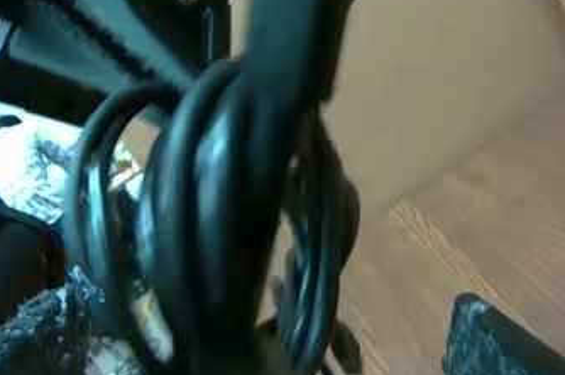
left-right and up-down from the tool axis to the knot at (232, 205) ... 7 mm to the left, then 23 mm up
